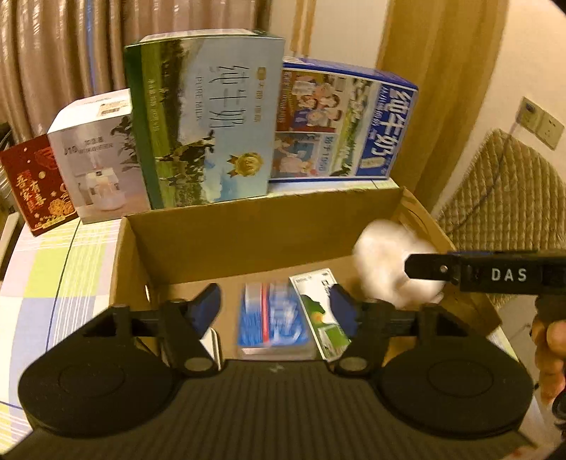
The actual distance between the white appliance box @ column 96, row 156 and the checked tablecloth @ column 53, row 269 is close to 0.19 m.
The z-distance from the camera to the quilted chair @ column 502, row 198 is 0.58 m.
Along the camera's viewing axis, the white appliance box @ column 96, row 156 is 0.30 m out.
The spot at column 468, row 225 lies at roughly 0.71 m from the camera.
Comparing the open cardboard box @ column 248, row 234 with the spot at column 347, row 6, the object at greater depth is the spot at column 347, row 6.
The depth of the checked tablecloth @ column 53, row 269 is 0.30 m.
The spot at column 467, row 243 is at a depth of 0.73 m.
The picture puts the spot at column 205, row 128 at a depth of 0.34 m.
